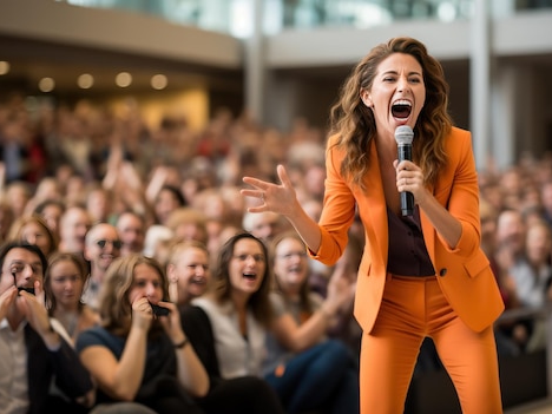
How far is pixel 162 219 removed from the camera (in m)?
6.73

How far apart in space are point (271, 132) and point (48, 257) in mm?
9749

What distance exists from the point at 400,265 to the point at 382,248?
93 millimetres

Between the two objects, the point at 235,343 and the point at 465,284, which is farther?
the point at 235,343

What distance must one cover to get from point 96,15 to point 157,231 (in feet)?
30.3

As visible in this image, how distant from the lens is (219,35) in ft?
54.0

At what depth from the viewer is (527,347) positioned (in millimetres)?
6054

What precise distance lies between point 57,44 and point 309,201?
8.35 metres

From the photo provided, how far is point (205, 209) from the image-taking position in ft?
22.1

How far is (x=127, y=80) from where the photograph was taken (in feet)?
59.4

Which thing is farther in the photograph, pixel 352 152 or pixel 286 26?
pixel 286 26

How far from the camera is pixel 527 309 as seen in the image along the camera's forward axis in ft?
19.4

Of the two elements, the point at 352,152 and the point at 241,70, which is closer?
the point at 352,152

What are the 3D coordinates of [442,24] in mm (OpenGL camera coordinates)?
(2579, 2826, -15678)

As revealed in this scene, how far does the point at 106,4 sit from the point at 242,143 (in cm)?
389

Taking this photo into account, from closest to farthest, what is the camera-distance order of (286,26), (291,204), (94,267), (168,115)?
(291,204)
(94,267)
(168,115)
(286,26)

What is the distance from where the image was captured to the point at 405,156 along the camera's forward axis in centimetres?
258

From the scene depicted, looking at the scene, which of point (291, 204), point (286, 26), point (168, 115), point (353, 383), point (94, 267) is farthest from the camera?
point (286, 26)

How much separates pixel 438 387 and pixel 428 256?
2529 mm

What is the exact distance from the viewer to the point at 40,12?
1320cm

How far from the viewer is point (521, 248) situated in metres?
6.65

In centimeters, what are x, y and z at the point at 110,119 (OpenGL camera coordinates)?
(-198, 104, -1208)

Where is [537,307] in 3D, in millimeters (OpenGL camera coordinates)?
(1600, -614, -6215)
